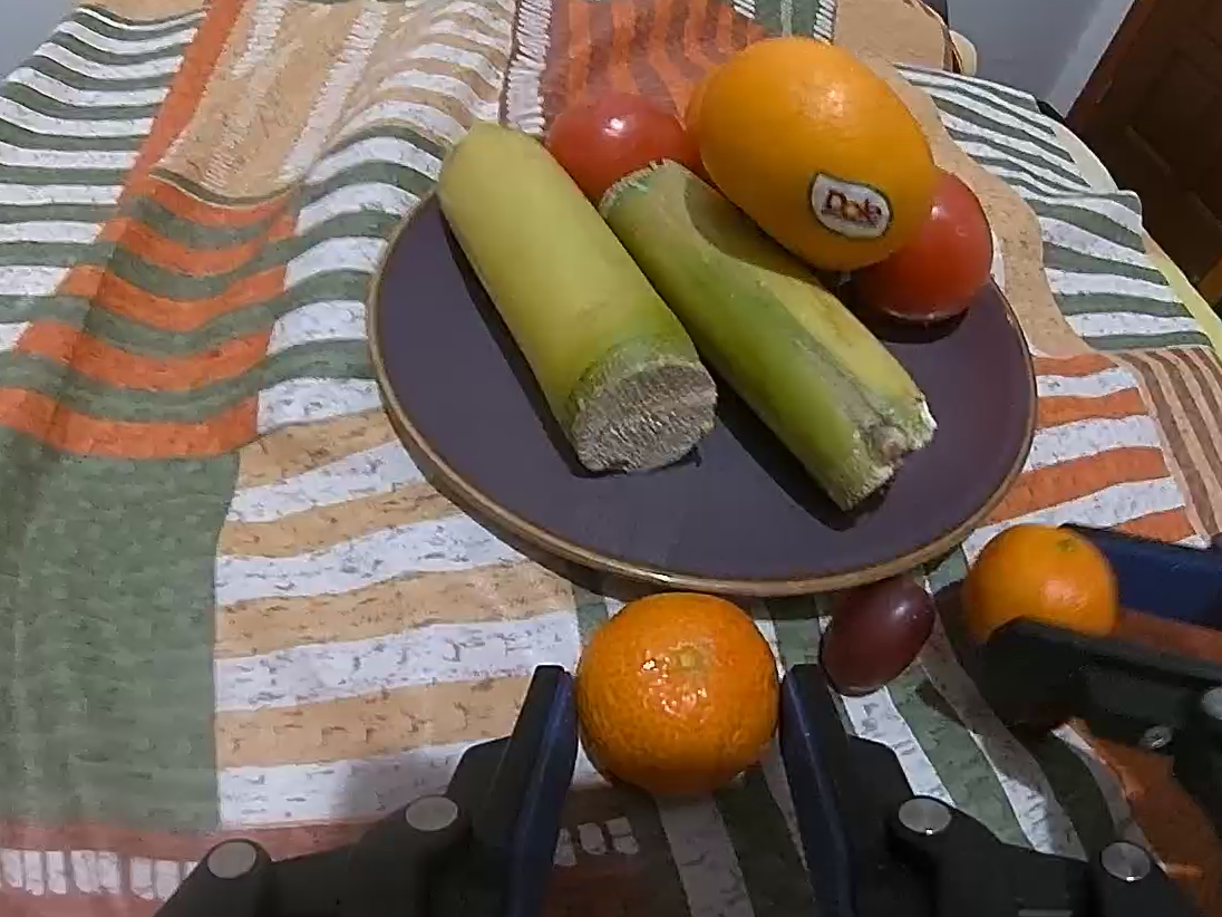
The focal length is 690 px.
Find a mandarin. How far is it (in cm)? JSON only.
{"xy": [678, 691], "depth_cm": 10.7}
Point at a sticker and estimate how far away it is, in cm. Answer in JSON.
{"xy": [852, 206], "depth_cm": 13.4}
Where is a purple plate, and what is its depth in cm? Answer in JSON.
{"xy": [737, 518], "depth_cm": 15.2}
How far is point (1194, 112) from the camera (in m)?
1.256
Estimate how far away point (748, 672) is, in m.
0.112
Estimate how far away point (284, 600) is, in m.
0.131
